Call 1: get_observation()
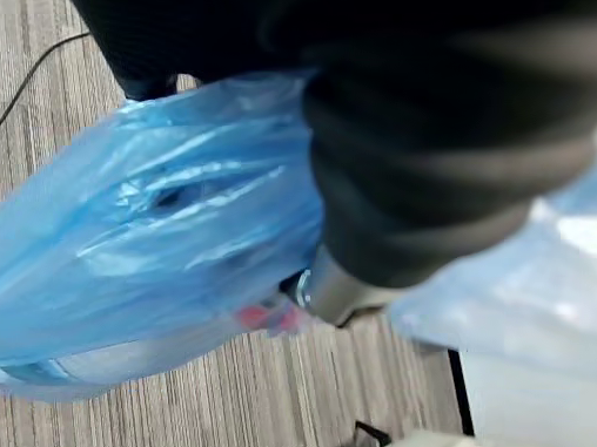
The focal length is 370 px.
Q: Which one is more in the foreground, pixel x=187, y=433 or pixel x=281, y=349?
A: pixel x=187, y=433
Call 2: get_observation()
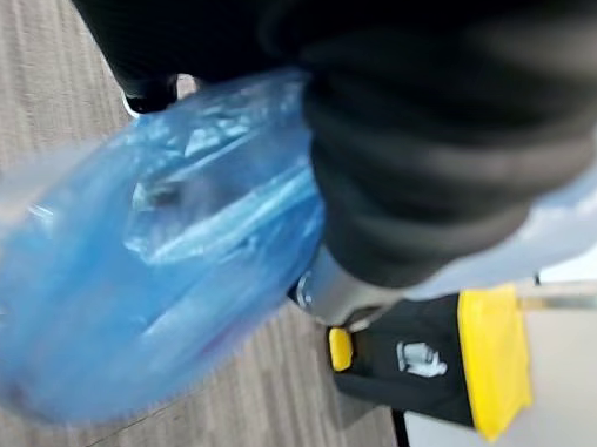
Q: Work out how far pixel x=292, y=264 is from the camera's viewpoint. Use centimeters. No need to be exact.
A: 10
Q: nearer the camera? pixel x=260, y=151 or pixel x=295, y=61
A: pixel x=295, y=61
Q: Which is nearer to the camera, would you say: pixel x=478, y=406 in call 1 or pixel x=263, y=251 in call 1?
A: pixel x=263, y=251 in call 1
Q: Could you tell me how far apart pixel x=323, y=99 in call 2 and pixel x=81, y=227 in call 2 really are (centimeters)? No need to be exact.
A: 7
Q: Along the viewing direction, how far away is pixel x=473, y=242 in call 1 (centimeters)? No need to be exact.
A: 7
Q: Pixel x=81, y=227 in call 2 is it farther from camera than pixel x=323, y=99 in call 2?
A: yes
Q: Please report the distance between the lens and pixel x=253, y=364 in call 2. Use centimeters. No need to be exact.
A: 79
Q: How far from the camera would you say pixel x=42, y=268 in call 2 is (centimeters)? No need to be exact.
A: 10
